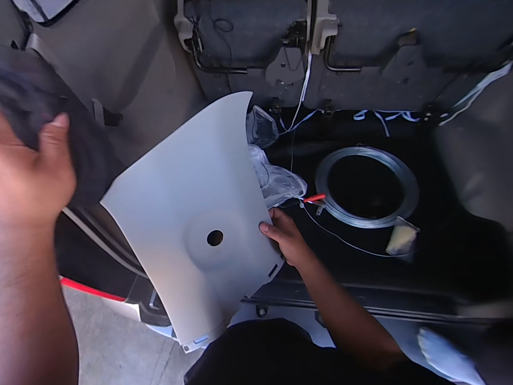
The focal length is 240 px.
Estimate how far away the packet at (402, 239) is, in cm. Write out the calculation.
Endpoints: (409, 222), (397, 258)
Actual size: about 15.1 cm
Size in pixels = sqrt((409 - 397)^2 + (258 - 222)^2) = 38 px
Depth = focal length * actual size / size in pixels = 240 * 15.1 / 38 = 95.4 cm
